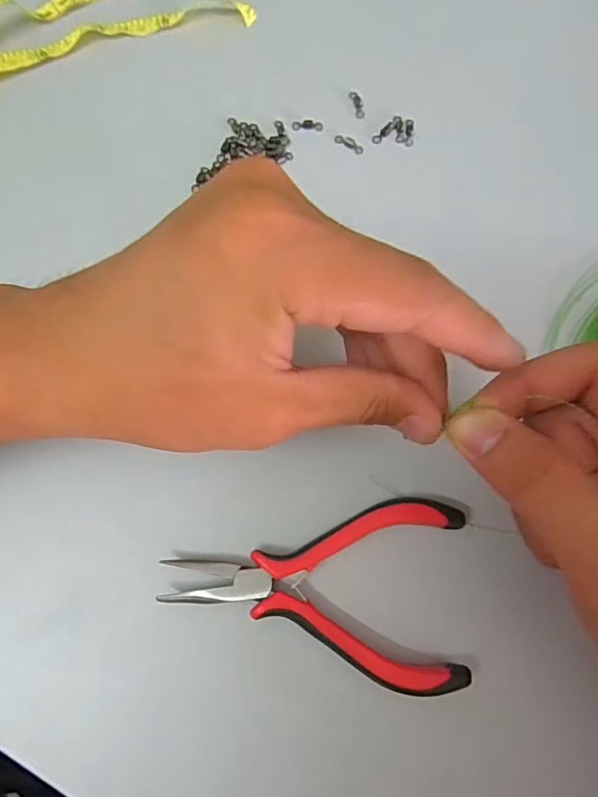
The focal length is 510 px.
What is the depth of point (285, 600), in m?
0.195
